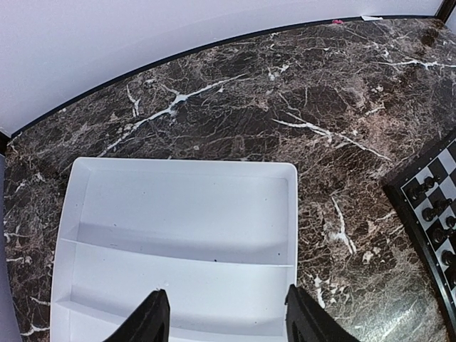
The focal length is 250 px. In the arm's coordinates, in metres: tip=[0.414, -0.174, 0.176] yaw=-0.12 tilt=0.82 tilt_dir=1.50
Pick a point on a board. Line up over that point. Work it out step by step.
Board: at (414, 199)
Spot straight below the gripper: (235, 283)
Gap right in the picture ≈ 0.224 m
Gap up in the picture ≈ 0.070 m
Picture right, in the arm's axes = (cos(yaw), sin(yaw)) = (cos(-0.12), sin(-0.12)) = (0.993, -0.120)
Picture up, in the arm's axes = (-sin(yaw), cos(yaw)) = (0.120, 0.993)
Move = gap right × picture right + gap up × picture up = 0.224 × (0.993, -0.120) + 0.070 × (0.120, 0.993) = (0.231, 0.043) m
Goal = tip + move = (0.414, -0.174) + (0.231, 0.043) = (0.645, -0.131) m
Length of the move = √(0.231² + 0.043²) = 0.235 m
Lined up before moving (within 0.02 m)? 0.235 ≥ 0.02, so no
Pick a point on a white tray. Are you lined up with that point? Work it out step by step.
White tray: at (147, 226)
Spot straight below the gripper: (235, 283)
Gap right in the picture ≈ -0.098 m
Gap up in the picture ≈ 0.063 m
Picture right, in the arm's axes = (cos(yaw), sin(yaw)) = (cos(-0.12), sin(-0.12)) = (0.993, -0.120)
Picture up, in the arm's axes = (-sin(yaw), cos(yaw)) = (0.120, 0.993)
Move = gap right × picture right + gap up × picture up = -0.098 × (0.993, -0.120) + 0.063 × (0.120, 0.993) = (-0.090, 0.074) m
Goal = tip + move = (0.414, -0.174) + (-0.090, 0.074) = (0.324, -0.100) m
Length of the move = √((-0.090)² + 0.074²) = 0.117 m
Lined up (within 0.02 m)? 0.117 ≥ 0.02, so no
